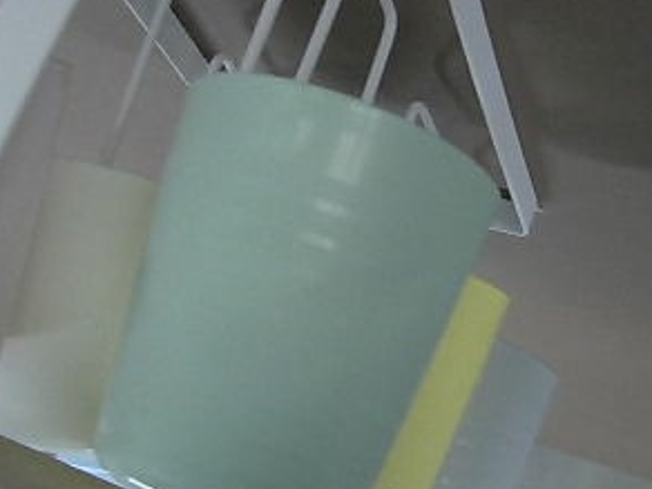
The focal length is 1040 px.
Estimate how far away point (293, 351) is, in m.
0.195
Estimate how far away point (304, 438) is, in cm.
19.5
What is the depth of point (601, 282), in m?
0.474
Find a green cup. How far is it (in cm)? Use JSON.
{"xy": [322, 226], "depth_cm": 19.7}
